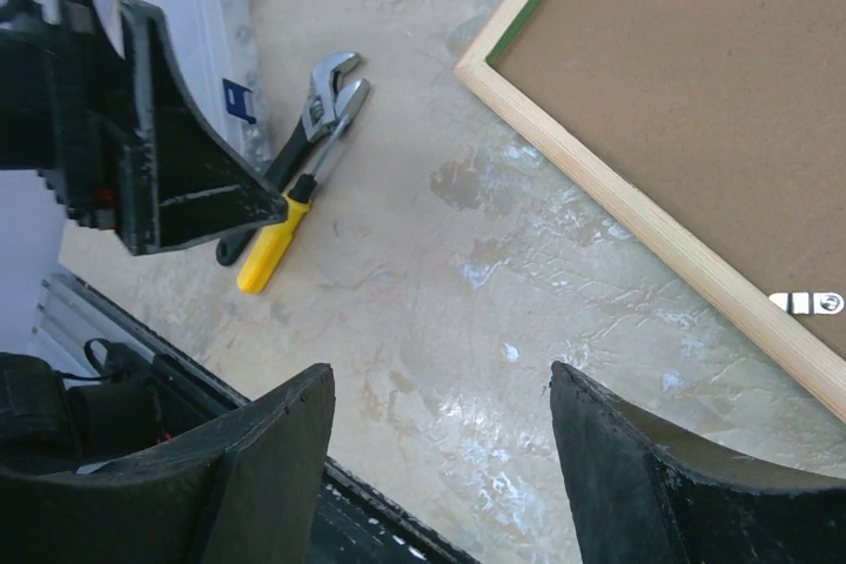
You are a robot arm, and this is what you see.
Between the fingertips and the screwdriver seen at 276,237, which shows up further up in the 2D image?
the screwdriver seen at 276,237
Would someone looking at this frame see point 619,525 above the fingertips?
no
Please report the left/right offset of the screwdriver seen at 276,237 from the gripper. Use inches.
4.5 in to the left
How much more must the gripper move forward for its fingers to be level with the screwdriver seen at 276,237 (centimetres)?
18.4 cm
